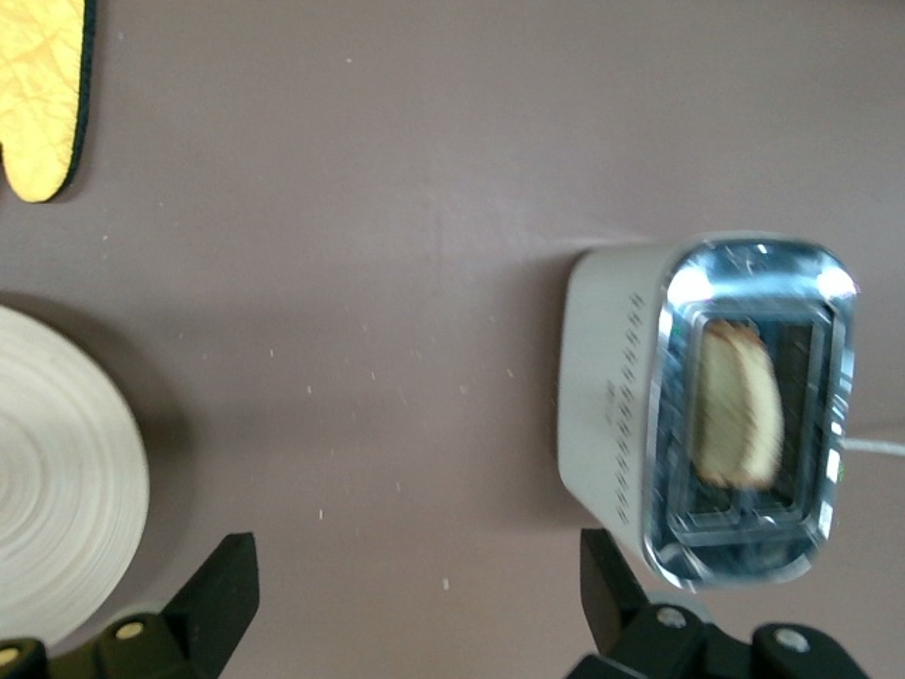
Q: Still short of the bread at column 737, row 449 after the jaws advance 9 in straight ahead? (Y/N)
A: N
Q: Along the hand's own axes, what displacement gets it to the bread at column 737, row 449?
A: 19.1 cm to the right; 2.9 cm down; 17.7 cm forward
